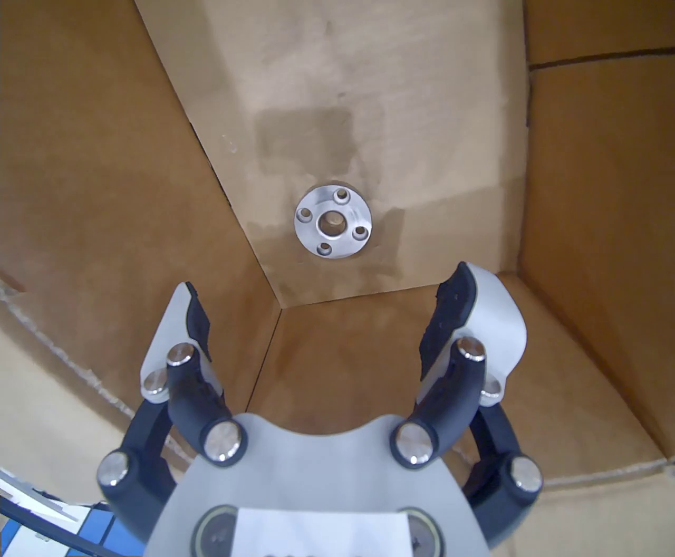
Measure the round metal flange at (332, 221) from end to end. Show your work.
Actual size ≈ 5.5 cm
Opposite edges: (294, 221), (372, 221)
Size in the image = 372 - 294 = 78 px
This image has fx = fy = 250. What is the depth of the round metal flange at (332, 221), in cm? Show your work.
Depth = focal length * actual size / size in the image = 250 * 5.5 / 78 = 17.6 cm
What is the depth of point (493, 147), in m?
0.162
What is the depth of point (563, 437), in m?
0.109
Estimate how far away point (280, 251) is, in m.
0.224
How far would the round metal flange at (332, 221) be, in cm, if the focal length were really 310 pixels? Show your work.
Depth = focal length * actual size / size in the image = 310 * 5.5 / 78 = 21.9 cm
